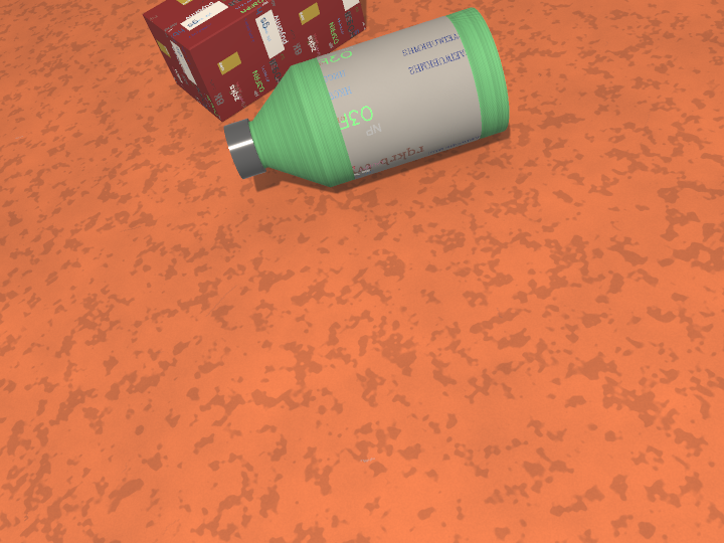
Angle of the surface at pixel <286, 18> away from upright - 0 degrees
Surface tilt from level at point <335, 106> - 42 degrees
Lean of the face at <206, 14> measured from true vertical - 90 degrees
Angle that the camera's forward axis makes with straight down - 40 degrees
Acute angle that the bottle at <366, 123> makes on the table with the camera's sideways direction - 14 degrees
